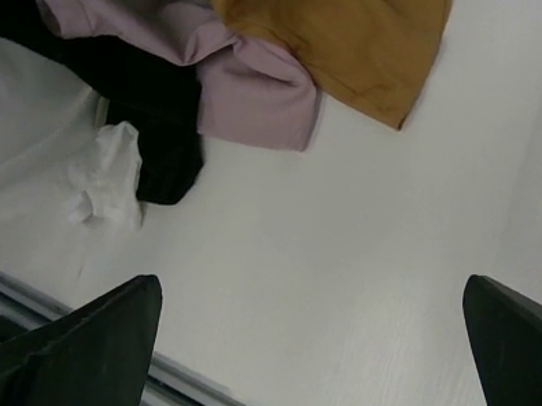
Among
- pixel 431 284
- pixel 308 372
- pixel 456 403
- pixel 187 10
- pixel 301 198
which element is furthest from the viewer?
pixel 187 10

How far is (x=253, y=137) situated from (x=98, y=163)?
0.687 feet

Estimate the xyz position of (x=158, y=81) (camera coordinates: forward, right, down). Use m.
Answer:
(0.529, -0.107, -0.116)

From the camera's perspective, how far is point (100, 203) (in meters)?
0.630

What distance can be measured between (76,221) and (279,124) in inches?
10.77

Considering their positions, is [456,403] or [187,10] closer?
[456,403]

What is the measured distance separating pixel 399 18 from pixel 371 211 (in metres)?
0.166

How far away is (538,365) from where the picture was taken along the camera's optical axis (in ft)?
0.318

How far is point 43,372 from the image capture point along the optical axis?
0.292 ft

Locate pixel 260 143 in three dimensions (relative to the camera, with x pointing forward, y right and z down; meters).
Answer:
(0.523, -0.010, -0.057)

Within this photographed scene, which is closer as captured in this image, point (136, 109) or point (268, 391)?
point (268, 391)

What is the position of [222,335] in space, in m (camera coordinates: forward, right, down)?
(0.504, -0.044, 0.124)

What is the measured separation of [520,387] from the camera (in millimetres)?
105

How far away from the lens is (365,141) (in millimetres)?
466

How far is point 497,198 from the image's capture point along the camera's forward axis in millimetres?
394

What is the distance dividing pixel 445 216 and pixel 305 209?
0.419 feet

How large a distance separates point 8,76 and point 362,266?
37.0cm

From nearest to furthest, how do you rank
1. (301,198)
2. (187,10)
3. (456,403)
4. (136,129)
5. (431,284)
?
(456,403)
(431,284)
(301,198)
(187,10)
(136,129)

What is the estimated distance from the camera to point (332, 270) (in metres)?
0.457

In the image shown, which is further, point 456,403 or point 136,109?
point 136,109

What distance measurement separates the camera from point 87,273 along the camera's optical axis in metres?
0.624

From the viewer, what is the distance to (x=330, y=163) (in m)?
0.480

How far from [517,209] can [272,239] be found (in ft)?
0.706
